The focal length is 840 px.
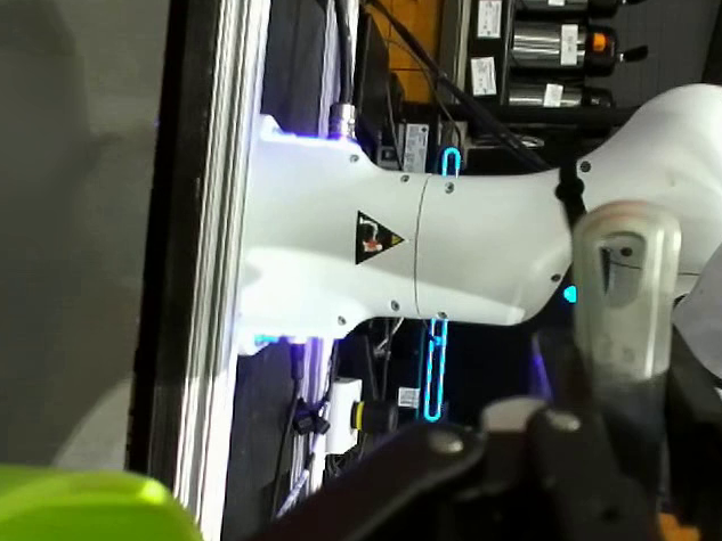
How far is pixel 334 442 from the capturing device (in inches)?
35.42

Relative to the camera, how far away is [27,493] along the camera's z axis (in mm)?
117

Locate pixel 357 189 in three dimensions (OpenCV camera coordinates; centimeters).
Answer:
(-0.1, -6.0, 62.7)

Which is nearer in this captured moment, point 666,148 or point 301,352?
point 666,148

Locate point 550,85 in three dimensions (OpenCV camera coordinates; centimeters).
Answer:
(63.8, -62.2, 278.7)

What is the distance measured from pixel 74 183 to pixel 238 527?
0.486 meters

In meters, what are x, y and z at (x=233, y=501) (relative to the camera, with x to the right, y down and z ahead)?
(-0.103, 0.190, 0.696)

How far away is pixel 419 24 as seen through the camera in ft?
7.182

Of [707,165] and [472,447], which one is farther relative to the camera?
[707,165]

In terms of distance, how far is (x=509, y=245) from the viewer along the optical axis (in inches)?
23.68

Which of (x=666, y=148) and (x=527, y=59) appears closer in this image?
(x=666, y=148)

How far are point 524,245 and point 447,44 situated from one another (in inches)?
68.43

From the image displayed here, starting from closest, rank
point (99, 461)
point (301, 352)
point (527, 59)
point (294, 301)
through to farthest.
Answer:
point (99, 461)
point (294, 301)
point (301, 352)
point (527, 59)

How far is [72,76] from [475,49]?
2.342 meters

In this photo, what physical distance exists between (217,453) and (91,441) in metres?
0.276

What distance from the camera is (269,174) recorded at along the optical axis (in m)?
0.624

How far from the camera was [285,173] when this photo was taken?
2.057 feet

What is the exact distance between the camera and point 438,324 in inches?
52.08

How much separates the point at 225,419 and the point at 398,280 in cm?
15.7

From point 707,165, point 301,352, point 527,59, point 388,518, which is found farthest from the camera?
point 527,59

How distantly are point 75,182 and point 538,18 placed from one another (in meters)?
2.702

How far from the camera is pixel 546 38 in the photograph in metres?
2.766

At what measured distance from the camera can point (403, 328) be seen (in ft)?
4.119
